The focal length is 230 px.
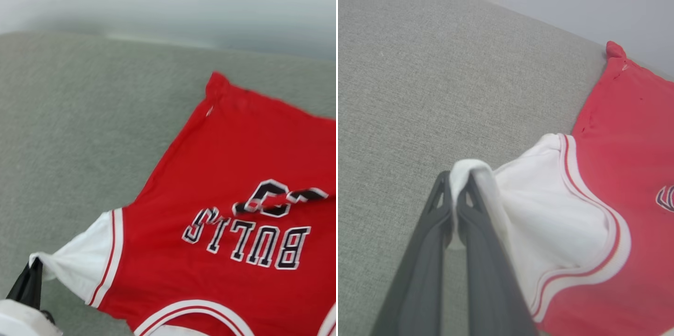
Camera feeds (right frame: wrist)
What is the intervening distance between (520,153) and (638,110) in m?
0.20

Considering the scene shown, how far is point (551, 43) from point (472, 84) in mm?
175

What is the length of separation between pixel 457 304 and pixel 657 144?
0.27 metres

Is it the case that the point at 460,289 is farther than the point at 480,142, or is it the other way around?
the point at 480,142

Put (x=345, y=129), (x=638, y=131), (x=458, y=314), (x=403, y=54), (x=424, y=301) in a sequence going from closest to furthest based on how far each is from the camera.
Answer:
(x=424, y=301) < (x=458, y=314) < (x=345, y=129) < (x=403, y=54) < (x=638, y=131)

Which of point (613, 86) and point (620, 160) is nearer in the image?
point (620, 160)

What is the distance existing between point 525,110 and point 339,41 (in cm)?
20.0

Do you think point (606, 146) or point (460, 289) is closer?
point (460, 289)

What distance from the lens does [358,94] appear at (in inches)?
6.86

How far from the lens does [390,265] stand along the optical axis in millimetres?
130

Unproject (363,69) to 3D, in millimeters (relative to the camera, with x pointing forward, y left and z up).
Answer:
(189, 131, 92)

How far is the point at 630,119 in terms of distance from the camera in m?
0.30

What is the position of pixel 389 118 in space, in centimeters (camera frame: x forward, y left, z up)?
(17.2, 9.4, 4.0)

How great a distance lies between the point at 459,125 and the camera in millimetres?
193

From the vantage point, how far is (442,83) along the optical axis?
21.2cm

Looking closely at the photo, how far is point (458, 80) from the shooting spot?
221 millimetres

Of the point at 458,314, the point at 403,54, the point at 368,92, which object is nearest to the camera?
the point at 458,314

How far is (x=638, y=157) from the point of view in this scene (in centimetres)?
26.3

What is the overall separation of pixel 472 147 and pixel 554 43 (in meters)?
0.24

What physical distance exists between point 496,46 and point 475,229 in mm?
268

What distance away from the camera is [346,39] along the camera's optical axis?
8.02 inches

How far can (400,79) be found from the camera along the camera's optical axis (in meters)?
0.20

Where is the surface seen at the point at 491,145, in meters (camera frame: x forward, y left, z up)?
(0.195, 0.012, 0.020)
